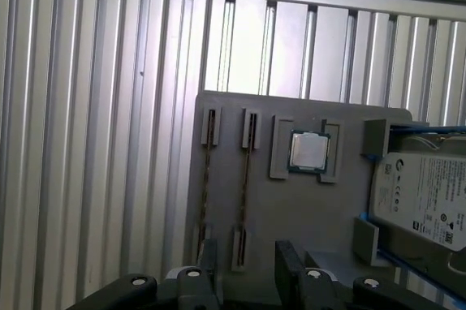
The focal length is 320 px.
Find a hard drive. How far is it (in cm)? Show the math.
Position in the image: (426, 195)
Endpoints: (426, 133), (426, 277)
Size in pixels = 277 - 133 = 144 px
Physical size ≈ 10.2 cm
Distance = focal length × physical size / size in pixels = 320 × 10.2 / 144 = 22.7 cm
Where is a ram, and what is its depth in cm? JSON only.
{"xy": [244, 188], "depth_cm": 29.9}
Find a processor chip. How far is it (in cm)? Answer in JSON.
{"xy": [310, 152], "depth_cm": 28.9}
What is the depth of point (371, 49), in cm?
30.5
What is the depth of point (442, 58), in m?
0.308
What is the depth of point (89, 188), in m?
0.304
